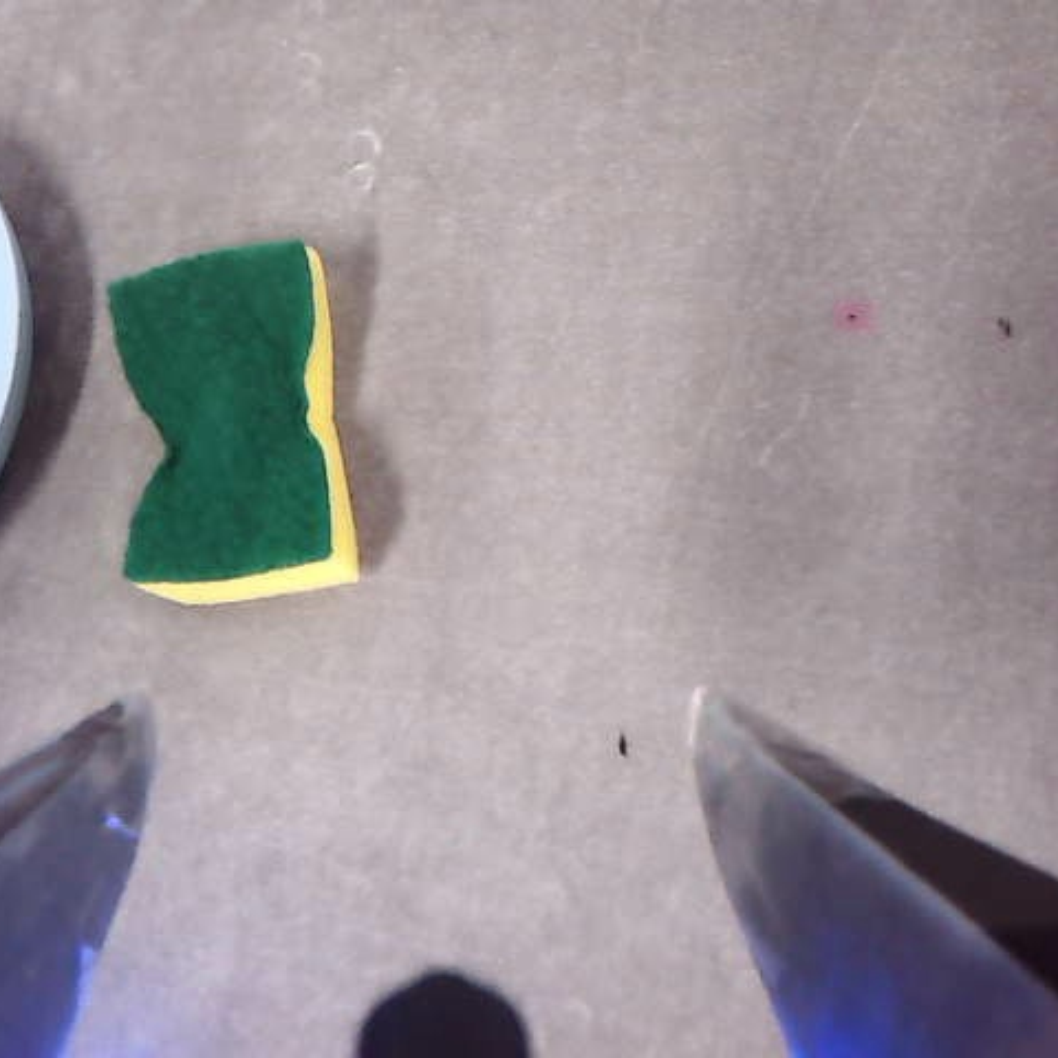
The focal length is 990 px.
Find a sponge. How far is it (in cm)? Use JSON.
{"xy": [241, 516], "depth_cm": 28.0}
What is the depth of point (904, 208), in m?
0.274
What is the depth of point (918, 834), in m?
0.082
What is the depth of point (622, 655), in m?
0.277
